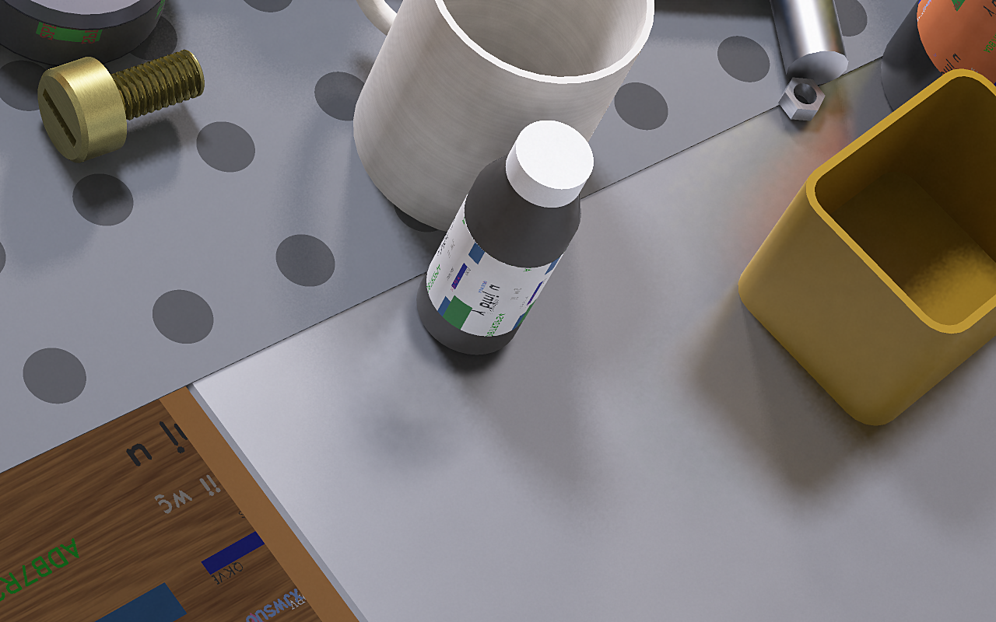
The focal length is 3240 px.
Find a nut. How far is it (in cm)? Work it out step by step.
Location: (807, 92)
Endpoints: (784, 90), (819, 107)
Size in the image = √((819 - 784)² + (107 - 90)²) = 39 px
True size ≈ 1.7 cm
Depth = focal length · true size / size in the image = 3240 · 1.7 / 39 = 141.2 cm
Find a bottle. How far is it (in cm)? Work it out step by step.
Location: (506, 240)
Endpoints: (460, 208), (556, 264)
Size in the image = √((556 - 460)² + (264 - 208)²) = 111 px
True size ≈ 4.2 cm
Depth = focal length · true size / size in the image = 3240 · 4.2 / 111 = 122.6 cm
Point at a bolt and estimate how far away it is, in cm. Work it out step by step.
Location: (107, 101)
Endpoints: (44, 122), (202, 70)
Size in the image = √((202 - 44)² + (122 - 70)²) = 166 px
True size ≈ 6.5 cm
Depth = focal length · true size / size in the image = 3240 · 6.5 / 166 = 126.9 cm
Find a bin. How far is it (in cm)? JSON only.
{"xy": [912, 232], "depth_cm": 136.9}
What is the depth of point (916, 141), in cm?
136.3
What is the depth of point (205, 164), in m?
1.284
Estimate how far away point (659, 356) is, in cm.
130.2
